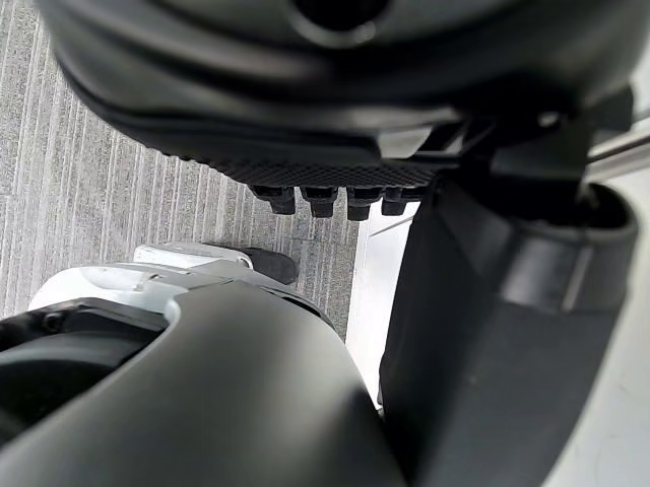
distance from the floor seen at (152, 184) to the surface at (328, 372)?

The distance is about 60.6 centimeters.

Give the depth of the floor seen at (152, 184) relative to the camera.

Looks like 54.8 centimeters.

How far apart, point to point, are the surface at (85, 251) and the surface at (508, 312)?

Straight line: 68.9 centimeters.

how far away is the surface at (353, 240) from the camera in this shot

About 61.0 centimeters.

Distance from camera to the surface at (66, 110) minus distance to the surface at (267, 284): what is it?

By about 33.8 centimeters.

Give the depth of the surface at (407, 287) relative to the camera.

That's 6.0 centimeters.

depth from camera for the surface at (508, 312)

About 4.2 centimeters from the camera.

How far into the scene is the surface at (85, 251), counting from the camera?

54.0 centimeters, roughly.

